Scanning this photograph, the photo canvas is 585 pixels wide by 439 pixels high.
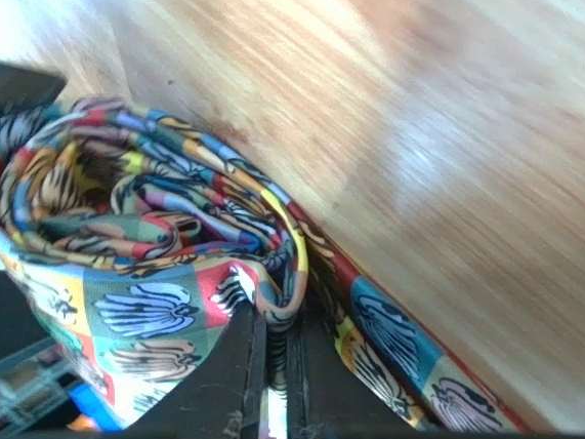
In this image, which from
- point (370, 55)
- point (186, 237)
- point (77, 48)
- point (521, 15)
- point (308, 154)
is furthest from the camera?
point (77, 48)

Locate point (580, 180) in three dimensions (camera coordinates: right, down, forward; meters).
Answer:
(0.032, -0.004, 0.074)

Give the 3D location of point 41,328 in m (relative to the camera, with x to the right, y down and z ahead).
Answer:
(-0.079, 0.034, 0.206)

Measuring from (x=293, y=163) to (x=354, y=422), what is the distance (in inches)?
2.40

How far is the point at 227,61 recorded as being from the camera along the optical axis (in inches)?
5.09

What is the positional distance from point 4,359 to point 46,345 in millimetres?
13

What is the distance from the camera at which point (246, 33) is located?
118 millimetres

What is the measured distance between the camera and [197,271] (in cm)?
13.7

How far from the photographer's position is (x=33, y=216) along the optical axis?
15.1 centimetres

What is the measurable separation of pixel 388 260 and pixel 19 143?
99 millimetres

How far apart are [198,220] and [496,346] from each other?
0.235ft

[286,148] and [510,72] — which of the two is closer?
[510,72]

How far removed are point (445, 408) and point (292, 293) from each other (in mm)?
37

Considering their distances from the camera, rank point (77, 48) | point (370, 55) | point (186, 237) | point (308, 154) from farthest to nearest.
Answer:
point (77, 48) > point (186, 237) > point (308, 154) > point (370, 55)

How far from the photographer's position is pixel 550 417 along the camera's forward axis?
0.347ft

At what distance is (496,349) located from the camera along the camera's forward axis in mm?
108

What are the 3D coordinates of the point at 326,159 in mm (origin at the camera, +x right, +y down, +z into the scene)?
(6, -11, 119)

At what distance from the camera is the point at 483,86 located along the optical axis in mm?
78

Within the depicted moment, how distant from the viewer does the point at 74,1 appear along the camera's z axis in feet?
0.615

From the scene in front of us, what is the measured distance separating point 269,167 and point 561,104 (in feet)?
0.258

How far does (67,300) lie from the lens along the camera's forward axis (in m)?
0.144

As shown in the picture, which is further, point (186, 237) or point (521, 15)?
point (186, 237)
